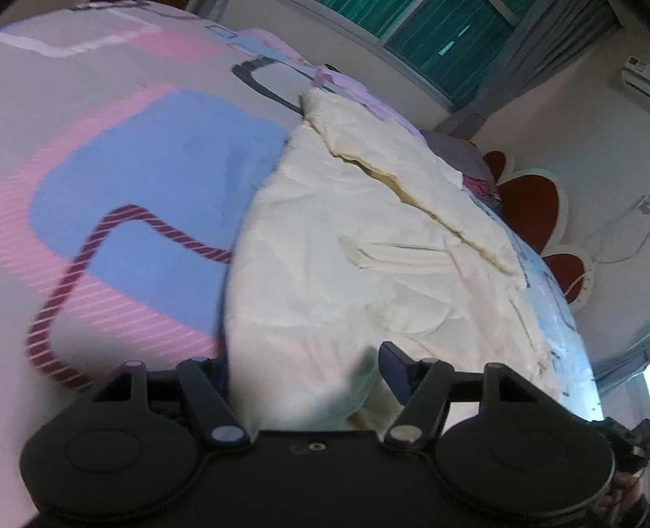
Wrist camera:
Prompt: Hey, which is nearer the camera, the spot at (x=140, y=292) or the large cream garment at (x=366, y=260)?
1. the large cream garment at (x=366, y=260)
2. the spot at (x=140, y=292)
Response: 2. the spot at (x=140, y=292)

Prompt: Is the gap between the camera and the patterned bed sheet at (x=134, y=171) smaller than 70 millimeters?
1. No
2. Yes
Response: 1. No

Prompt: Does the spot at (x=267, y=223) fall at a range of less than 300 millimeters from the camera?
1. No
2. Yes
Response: 2. Yes

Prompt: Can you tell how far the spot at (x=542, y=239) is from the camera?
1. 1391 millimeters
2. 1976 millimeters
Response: 1. 1391 millimeters

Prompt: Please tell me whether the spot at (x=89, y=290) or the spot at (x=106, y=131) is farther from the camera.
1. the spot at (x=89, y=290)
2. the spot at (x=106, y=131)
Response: 2. the spot at (x=106, y=131)

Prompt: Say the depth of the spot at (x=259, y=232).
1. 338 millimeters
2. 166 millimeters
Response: 2. 166 millimeters

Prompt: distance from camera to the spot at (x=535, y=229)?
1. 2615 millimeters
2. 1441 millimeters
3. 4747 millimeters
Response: 2. 1441 millimeters

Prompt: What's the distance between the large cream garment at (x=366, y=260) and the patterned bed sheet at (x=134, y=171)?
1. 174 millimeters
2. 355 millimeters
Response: 1. 174 millimeters

